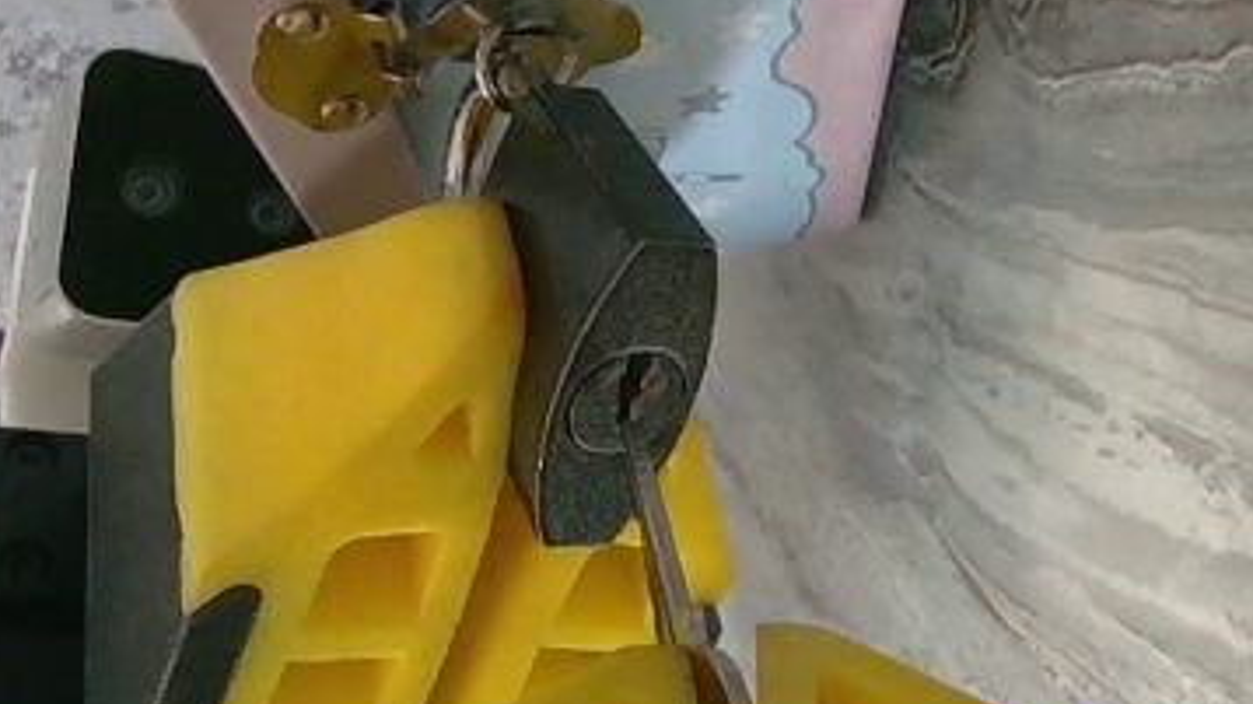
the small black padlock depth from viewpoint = 109 mm.
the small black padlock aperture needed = 17 mm.
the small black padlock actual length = 40 mm.
